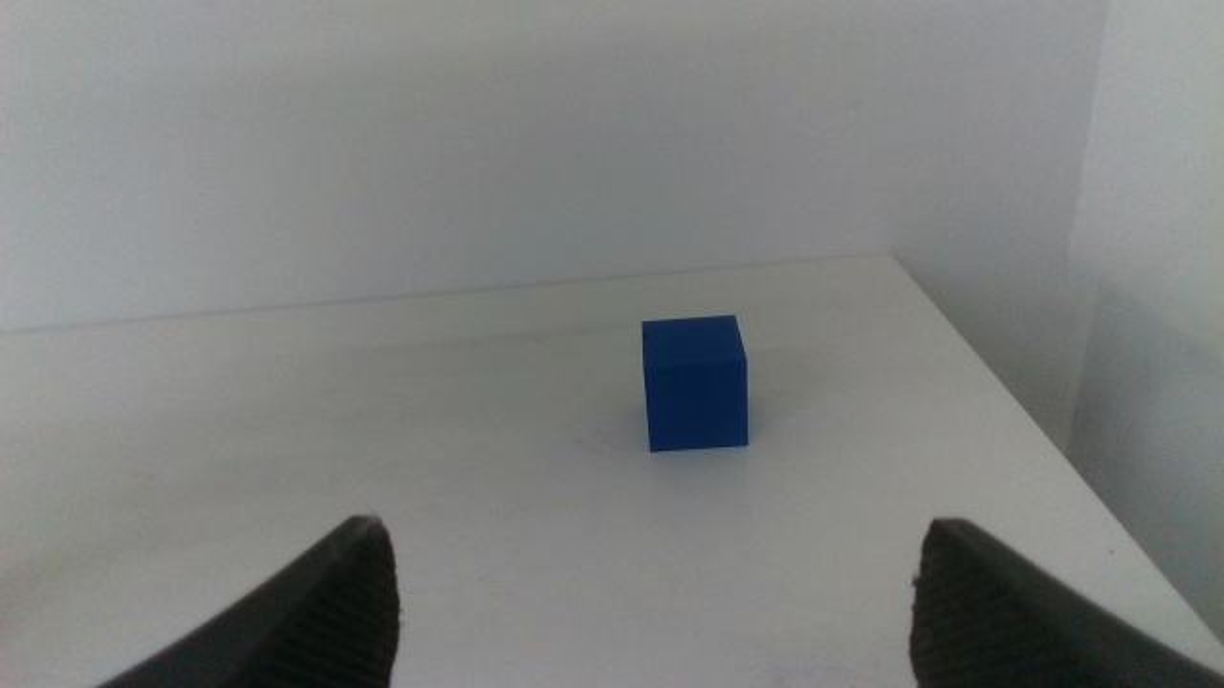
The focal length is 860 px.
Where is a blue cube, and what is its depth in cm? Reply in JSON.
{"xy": [695, 362], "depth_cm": 42.9}
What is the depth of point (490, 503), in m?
0.422
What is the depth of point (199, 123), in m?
0.613
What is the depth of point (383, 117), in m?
0.614
